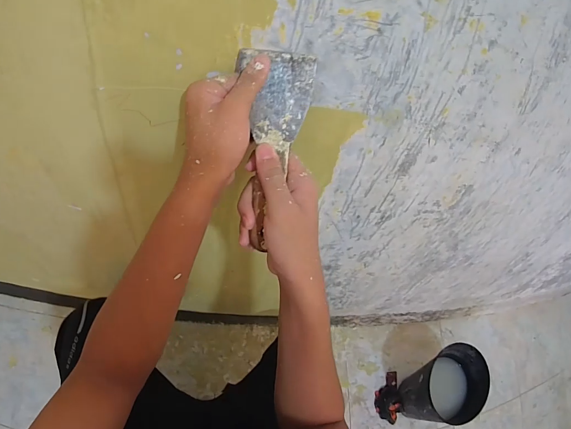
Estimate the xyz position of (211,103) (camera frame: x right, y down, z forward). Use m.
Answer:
(-0.065, -0.100, 0.288)

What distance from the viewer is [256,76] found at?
0.294 m

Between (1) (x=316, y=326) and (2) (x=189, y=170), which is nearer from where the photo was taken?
(2) (x=189, y=170)

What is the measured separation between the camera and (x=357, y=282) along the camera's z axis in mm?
759

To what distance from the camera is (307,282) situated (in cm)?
32.4

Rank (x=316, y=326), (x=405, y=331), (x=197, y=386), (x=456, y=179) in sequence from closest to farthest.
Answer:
1. (x=316, y=326)
2. (x=456, y=179)
3. (x=197, y=386)
4. (x=405, y=331)

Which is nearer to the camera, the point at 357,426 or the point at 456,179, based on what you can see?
the point at 456,179

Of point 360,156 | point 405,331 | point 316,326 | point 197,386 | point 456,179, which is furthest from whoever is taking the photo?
point 405,331

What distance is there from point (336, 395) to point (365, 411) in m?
0.638

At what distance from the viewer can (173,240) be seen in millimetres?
302

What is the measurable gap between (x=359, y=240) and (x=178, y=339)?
610 mm

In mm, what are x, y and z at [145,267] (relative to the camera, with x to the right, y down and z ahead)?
(-134, 53, 306)

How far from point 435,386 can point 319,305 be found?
2.091ft

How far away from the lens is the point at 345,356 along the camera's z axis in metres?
0.984

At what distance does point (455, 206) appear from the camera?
54.4 cm

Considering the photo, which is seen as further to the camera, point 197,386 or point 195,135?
point 197,386

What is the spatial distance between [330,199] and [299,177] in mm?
186

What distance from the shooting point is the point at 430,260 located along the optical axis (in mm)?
698

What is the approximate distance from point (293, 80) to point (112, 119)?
21.4cm

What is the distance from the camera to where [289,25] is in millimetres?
283

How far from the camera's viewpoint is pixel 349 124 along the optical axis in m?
0.388

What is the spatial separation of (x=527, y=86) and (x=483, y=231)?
36.2 centimetres

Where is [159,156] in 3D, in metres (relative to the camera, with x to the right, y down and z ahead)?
(-0.160, -0.074, 0.407)
